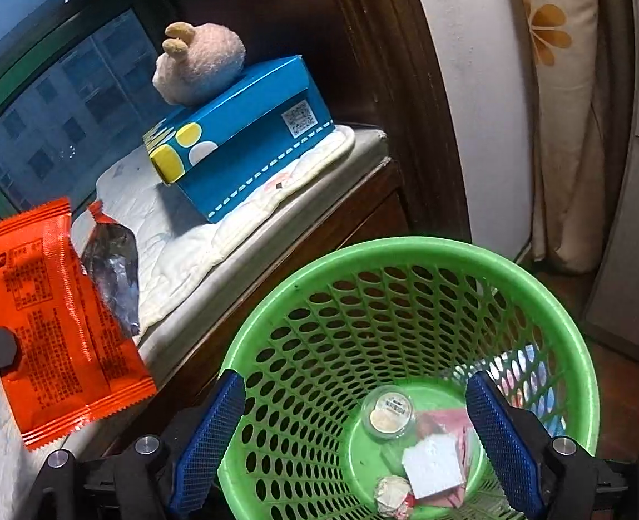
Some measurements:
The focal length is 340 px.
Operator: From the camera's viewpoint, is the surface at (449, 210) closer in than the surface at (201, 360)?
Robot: no
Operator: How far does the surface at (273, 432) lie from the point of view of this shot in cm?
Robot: 27.3 cm
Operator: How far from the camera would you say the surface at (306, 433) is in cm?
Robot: 32.4 cm
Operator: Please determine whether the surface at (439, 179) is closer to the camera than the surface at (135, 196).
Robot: yes
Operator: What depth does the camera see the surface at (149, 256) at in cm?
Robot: 33.5 cm
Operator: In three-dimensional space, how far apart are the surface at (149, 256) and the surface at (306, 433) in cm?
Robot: 24.9 cm
